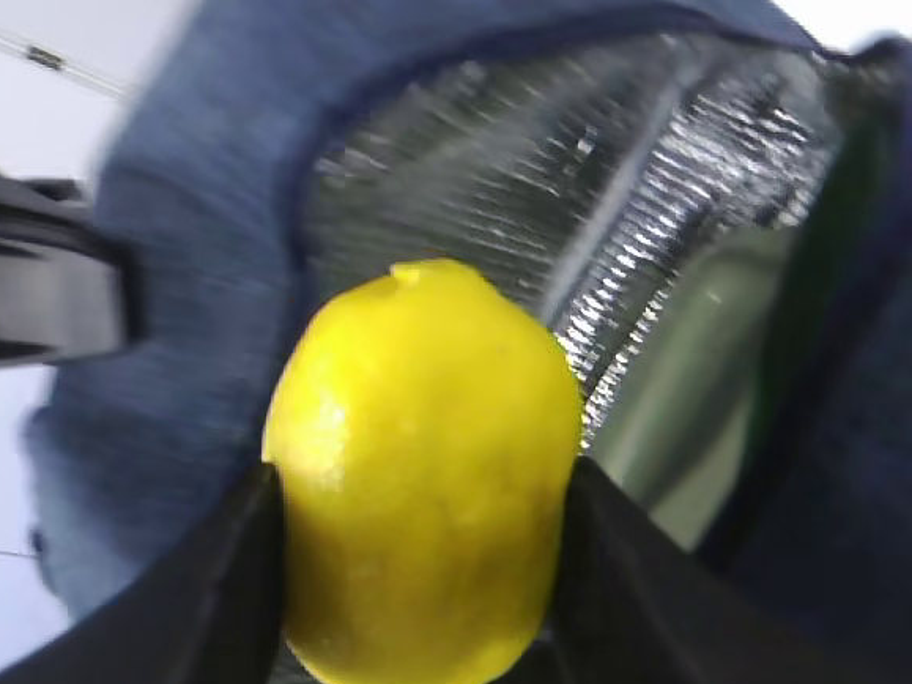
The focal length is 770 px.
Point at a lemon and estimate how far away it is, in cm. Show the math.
Location: (422, 432)
Opposite edges: (263, 454), (561, 509)
Apparent span = sqrt((561 - 263)^2 + (509 - 454)^2) = 303 px
Actual span ≈ 4.3 cm
Distance = focal length * actual span / apparent span = 770 * 4.3 / 303 = 10.9 cm
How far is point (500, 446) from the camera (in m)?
0.101
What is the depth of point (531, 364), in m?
0.106
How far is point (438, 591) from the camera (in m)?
0.102
